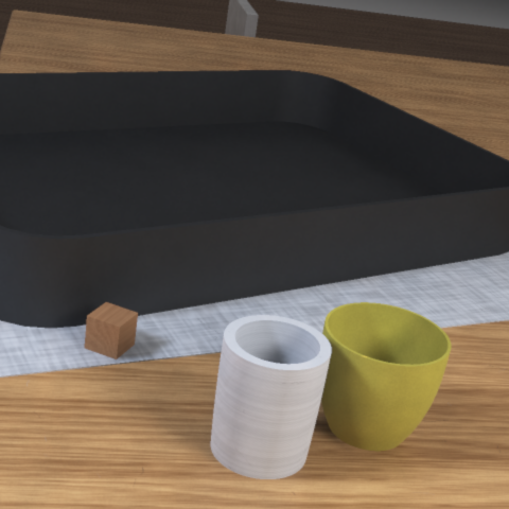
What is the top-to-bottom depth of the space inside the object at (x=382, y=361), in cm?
5 centimeters.

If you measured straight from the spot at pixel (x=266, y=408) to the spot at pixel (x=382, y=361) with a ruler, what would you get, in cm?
10 centimeters.

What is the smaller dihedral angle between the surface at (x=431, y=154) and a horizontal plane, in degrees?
90°.

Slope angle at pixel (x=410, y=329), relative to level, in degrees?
89°.

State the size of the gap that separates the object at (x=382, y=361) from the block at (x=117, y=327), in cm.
10 centimeters.

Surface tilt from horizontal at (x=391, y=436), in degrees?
69°.

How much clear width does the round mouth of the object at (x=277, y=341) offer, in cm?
4 centimeters.

